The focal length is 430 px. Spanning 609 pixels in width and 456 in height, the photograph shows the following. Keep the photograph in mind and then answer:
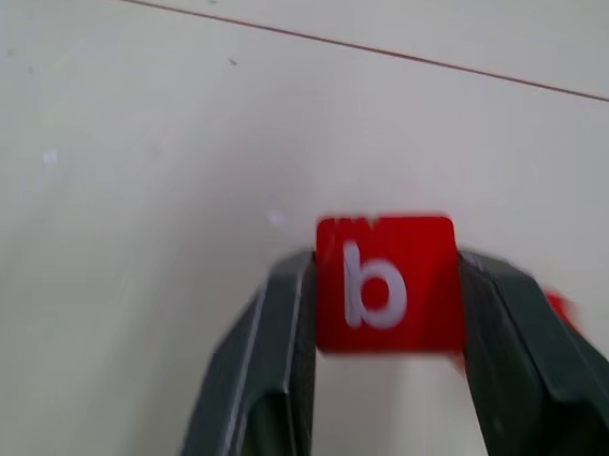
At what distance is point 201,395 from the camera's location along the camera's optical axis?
0.061 metres

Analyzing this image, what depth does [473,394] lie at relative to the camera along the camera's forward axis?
0.273 feet

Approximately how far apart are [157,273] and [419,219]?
0.263 feet

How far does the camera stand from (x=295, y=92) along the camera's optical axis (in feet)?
0.556

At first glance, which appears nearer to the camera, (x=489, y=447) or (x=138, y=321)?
(x=489, y=447)

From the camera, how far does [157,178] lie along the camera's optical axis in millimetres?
148

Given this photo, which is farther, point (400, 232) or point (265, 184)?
point (265, 184)

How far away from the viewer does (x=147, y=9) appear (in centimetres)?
19.0

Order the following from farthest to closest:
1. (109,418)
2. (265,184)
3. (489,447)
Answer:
(265,184)
(109,418)
(489,447)

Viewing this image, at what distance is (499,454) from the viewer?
0.225 ft

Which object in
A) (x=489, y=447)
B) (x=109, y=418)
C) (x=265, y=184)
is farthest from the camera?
(x=265, y=184)

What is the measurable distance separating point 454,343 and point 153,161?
0.116m

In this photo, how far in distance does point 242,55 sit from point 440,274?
5.19 inches

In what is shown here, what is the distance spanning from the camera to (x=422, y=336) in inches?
3.49

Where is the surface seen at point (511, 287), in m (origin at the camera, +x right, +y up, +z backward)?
(0.035, -0.010, -0.071)

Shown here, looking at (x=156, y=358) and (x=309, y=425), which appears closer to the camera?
(x=309, y=425)

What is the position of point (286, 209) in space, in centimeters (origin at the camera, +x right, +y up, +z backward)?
(-0.6, 0.6, -14.3)

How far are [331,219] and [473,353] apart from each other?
0.041m

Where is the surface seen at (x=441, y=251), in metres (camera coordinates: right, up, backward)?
(0.031, -0.005, -0.094)

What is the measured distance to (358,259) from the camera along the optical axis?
9.6cm

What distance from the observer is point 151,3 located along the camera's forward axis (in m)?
0.192
